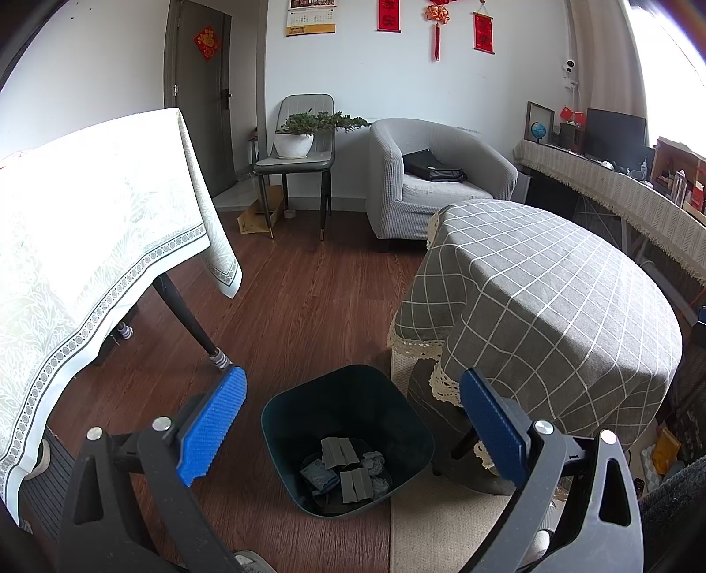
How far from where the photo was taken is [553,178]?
44.03 inches

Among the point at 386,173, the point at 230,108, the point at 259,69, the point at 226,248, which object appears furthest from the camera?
the point at 230,108

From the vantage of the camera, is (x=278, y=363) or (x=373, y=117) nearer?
(x=278, y=363)

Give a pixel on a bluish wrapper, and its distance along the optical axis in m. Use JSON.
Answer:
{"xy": [319, 474], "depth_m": 0.483}

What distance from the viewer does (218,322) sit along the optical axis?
920 mm

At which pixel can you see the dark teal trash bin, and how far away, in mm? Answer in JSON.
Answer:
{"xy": [283, 423], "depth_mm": 430}

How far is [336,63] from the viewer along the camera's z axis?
1.23 meters

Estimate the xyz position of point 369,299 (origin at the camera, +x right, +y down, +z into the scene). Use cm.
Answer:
(7.3, 2.8, 105.0)

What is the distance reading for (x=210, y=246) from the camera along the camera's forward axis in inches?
19.82

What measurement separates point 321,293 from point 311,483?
734 millimetres

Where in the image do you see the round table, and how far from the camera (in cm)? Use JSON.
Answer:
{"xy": [552, 300], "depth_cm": 22.6}

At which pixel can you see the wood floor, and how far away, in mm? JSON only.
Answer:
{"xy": [300, 309], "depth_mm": 1000}

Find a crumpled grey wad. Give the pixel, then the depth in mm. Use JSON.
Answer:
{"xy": [374, 462], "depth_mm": 511}

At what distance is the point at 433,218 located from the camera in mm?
496

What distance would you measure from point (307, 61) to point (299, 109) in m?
0.36

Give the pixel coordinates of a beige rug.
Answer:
(441, 529)

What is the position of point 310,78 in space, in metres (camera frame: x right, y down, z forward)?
(-0.251, -1.338, 1.298)

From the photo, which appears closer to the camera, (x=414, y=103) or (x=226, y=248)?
(x=226, y=248)

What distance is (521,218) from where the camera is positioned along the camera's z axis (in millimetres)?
427

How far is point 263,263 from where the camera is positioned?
1263 millimetres

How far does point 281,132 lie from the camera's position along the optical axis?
1226mm

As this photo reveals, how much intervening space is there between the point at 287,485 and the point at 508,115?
2.10m

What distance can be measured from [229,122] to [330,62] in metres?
1.50
